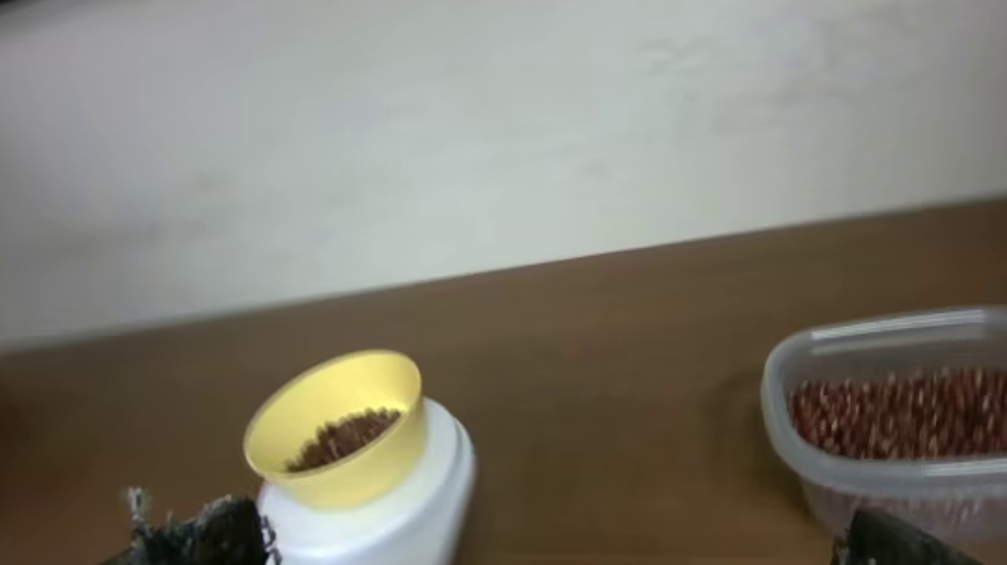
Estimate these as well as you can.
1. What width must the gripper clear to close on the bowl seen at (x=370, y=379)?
roughly 11 cm
